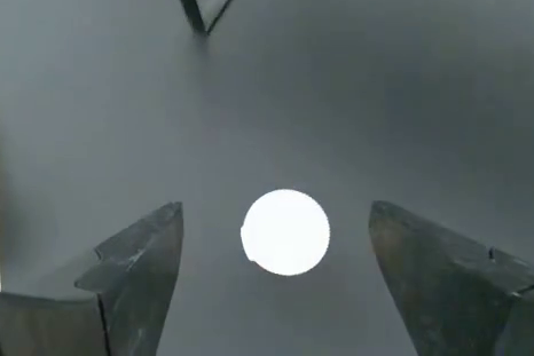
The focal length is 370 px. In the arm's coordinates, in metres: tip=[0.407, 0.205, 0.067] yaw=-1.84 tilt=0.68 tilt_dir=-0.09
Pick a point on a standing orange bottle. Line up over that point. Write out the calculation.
Standing orange bottle: at (285, 234)
Spot straight below the gripper: (277, 218)
Gap right in the picture ≈ 0.002 m
Gap up in the picture ≈ -0.005 m
Picture right, in the arm's axes = (cos(yaw), sin(yaw)) = (cos(-1.84), sin(-1.84)) = (-0.266, -0.964)
Picture up, in the arm's axes = (-sin(yaw), cos(yaw)) = (0.964, -0.266)
Move = gap right · picture right + gap up · picture up = 0.002 · (-0.266, -0.964) + (-0.005) · (0.964, -0.266) = (-0.005, -0.001) m
Target = tip + move = (0.407, 0.205) + (-0.005, -0.001) = (0.402, 0.204) m
Distance to move = √((-0.005)² + (-0.001)²) = 0.005 m
Lined up to begin with (within 0.02 m)? 0.005 < 0.02, so yes
